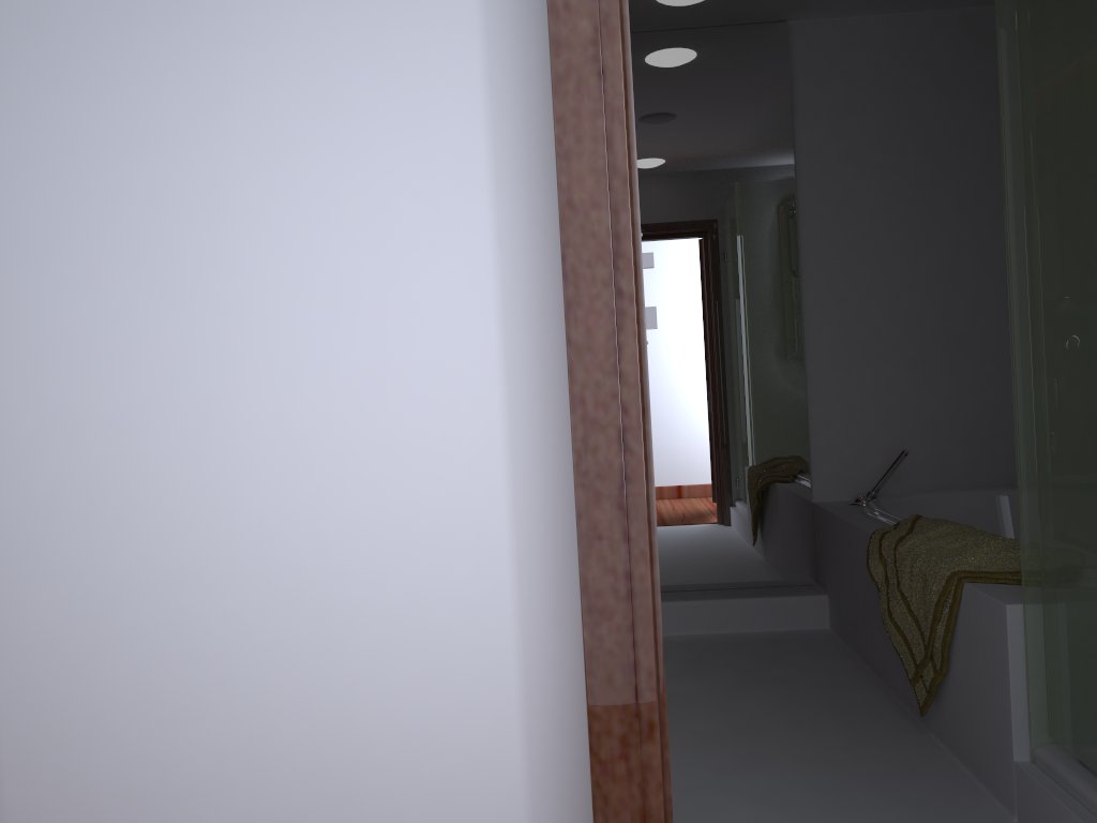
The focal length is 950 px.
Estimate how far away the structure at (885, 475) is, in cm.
354.8
